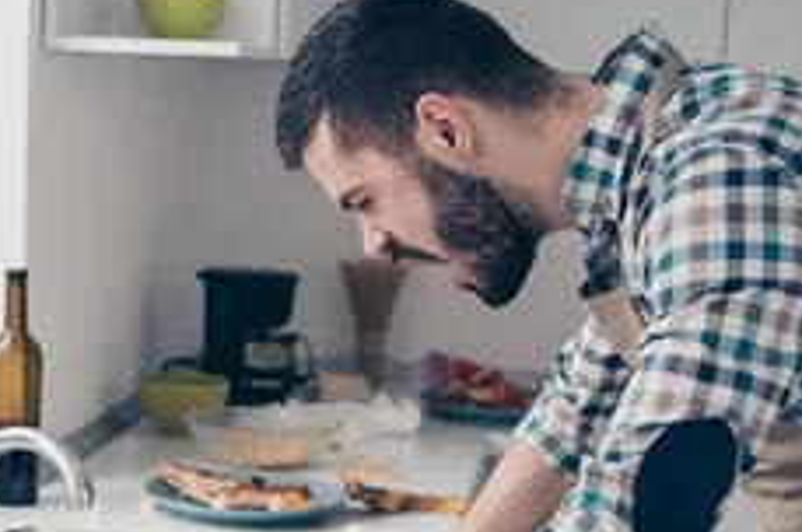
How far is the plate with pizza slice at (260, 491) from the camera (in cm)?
254.5
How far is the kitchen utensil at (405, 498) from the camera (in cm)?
264.8
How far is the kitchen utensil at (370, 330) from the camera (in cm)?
356.6
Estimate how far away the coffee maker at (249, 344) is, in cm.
327.9
